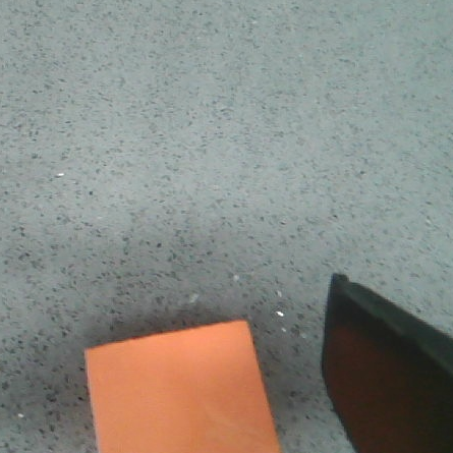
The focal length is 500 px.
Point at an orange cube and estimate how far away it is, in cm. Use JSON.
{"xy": [180, 399], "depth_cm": 16.9}
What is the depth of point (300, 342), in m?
0.245
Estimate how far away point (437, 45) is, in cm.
34.6
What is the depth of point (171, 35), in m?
0.322
